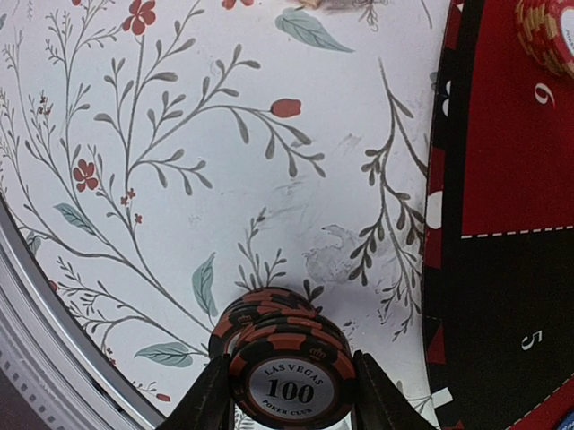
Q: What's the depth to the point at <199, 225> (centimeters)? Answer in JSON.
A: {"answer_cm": 11.7}
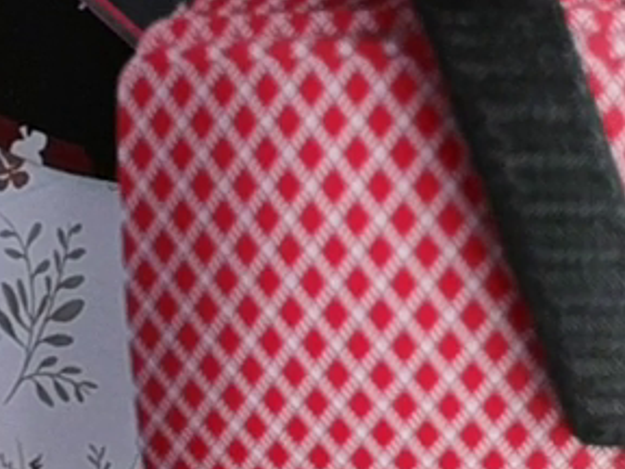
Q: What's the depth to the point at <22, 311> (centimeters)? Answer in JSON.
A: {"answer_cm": 23.4}
